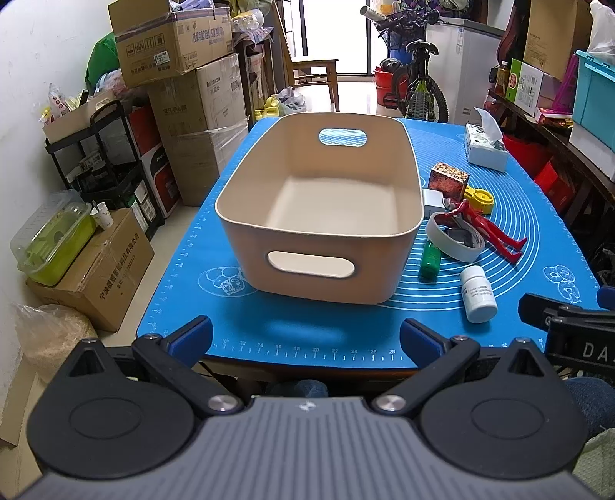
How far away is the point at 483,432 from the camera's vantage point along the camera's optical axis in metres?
0.04

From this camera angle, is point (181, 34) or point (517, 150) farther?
point (517, 150)

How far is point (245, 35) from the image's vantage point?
100.5 cm

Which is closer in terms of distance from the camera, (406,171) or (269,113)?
(406,171)

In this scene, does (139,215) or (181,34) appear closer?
(181,34)

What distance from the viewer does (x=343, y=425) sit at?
0.169 ft

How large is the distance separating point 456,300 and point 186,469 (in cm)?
33.2

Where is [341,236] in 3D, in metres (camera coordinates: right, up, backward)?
(0.025, 0.011, -0.227)

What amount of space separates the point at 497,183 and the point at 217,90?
39.53 inches

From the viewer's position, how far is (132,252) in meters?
0.89

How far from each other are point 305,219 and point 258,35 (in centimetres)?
134.6

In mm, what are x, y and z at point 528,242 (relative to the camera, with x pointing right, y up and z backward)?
(349, 13, -362)

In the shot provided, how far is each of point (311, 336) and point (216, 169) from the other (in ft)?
3.25

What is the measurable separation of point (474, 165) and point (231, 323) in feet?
1.83

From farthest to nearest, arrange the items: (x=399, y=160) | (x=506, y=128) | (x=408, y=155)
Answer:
(x=506, y=128), (x=399, y=160), (x=408, y=155)

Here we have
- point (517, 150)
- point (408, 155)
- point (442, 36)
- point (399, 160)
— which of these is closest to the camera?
point (408, 155)

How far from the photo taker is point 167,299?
13.00 inches

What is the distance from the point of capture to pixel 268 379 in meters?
0.28

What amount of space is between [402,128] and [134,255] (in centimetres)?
95.7

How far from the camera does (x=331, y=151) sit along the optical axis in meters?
0.47

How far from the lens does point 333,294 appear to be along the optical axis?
296 mm

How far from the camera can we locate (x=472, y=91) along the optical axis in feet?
4.07

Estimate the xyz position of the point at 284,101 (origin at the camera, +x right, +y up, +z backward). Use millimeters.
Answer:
(-179, 1018, -1765)
